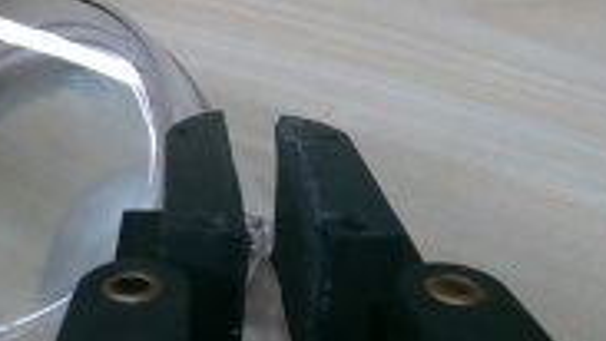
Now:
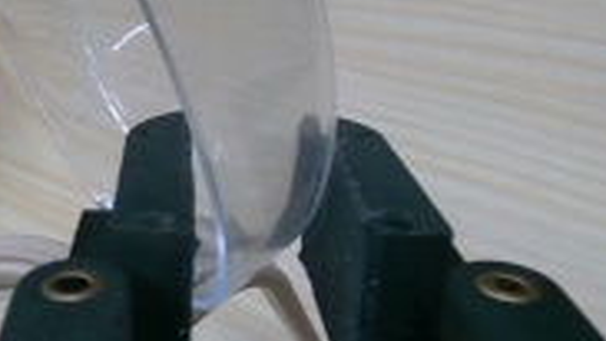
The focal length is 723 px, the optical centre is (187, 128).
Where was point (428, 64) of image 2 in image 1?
out of view
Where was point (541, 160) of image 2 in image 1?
out of view
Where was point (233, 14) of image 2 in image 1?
out of view
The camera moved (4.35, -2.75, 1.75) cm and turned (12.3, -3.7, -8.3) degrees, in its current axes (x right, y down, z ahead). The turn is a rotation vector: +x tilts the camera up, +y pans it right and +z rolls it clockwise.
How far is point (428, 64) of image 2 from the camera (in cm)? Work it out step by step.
Same point in image 1: out of view, so can't triangulate
Depth by eye ≈ 27.5 cm
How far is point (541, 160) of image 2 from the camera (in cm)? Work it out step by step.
Same point in image 1: out of view, so can't triangulate
Depth by eye ≈ 23.2 cm
